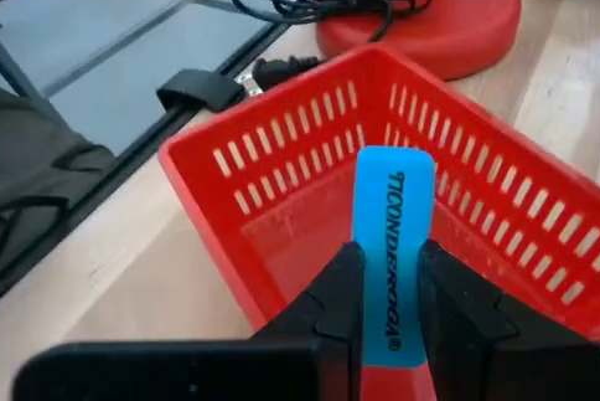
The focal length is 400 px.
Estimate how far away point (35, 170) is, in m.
0.456
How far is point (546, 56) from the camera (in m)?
0.272
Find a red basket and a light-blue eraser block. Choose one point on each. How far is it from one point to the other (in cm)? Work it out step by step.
Red basket: at (529, 224), depth ≈ 15.7 cm
Light-blue eraser block: at (394, 169), depth ≈ 9.5 cm
Gap across the image ≈ 6.3 cm
Depth gap = 15.7 - 9.5 = 6.2 cm
Total distance = √(gap across the image² + depth gap²) = √(6.3² + 6.2²) = 8.8 cm
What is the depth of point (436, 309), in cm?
8.1
